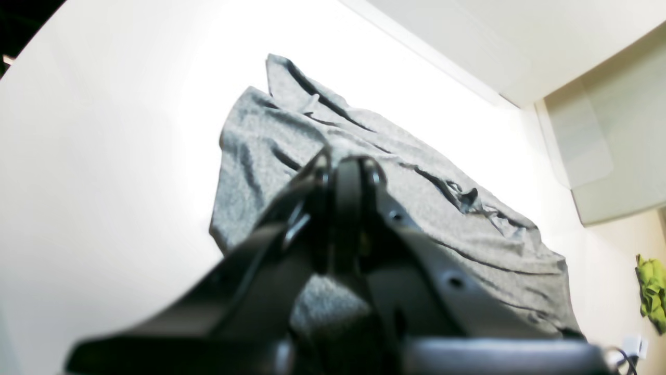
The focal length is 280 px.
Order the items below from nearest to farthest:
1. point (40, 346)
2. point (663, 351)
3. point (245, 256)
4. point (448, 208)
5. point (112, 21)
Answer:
point (245, 256), point (40, 346), point (112, 21), point (448, 208), point (663, 351)

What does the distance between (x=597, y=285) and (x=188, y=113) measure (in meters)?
0.91

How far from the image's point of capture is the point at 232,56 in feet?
1.33

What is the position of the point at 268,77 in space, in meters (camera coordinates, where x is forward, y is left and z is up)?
(0.419, 0.104, 0.167)

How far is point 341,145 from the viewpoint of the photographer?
0.42m

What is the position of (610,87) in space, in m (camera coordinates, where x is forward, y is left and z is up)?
(0.752, -0.735, 0.279)

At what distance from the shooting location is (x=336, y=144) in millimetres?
421

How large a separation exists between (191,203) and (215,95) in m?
0.15

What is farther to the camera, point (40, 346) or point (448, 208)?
point (448, 208)

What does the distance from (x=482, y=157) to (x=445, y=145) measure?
0.10m

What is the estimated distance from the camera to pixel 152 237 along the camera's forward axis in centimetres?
27.6

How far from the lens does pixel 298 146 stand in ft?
1.28

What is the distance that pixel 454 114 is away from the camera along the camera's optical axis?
23.95 inches

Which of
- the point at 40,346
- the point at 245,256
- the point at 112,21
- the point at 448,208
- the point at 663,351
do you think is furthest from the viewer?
the point at 663,351

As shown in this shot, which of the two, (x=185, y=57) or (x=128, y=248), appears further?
(x=185, y=57)

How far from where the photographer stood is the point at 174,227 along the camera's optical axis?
28.7 cm

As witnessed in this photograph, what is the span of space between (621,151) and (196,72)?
37.50 inches

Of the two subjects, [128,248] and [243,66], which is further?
[243,66]

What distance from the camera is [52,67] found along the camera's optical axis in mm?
298

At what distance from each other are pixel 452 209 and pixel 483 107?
1.088ft

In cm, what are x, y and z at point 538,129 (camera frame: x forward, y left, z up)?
(77.3, -55.0, 16.7)

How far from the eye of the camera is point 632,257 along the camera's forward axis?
2.627ft

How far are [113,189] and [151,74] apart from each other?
155 millimetres
